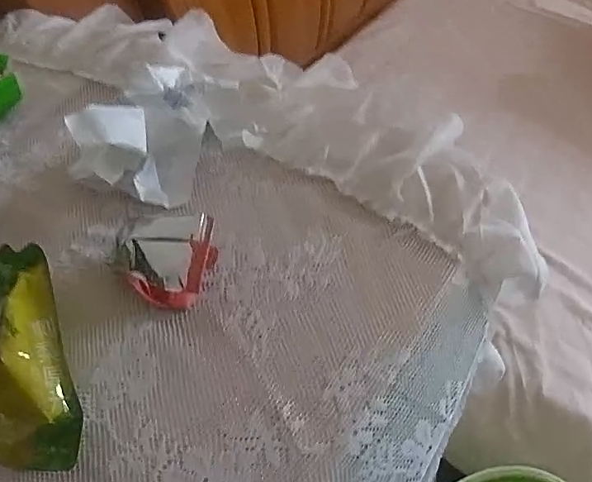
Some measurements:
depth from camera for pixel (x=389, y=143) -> 297 millimetres or so.
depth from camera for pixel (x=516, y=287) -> 285 millimetres or so.
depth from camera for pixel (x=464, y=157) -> 306 millimetres or so.
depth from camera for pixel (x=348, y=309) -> 245 millimetres or so.
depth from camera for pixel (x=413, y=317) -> 245 millimetres or so.
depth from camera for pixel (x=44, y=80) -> 371 millimetres or so.
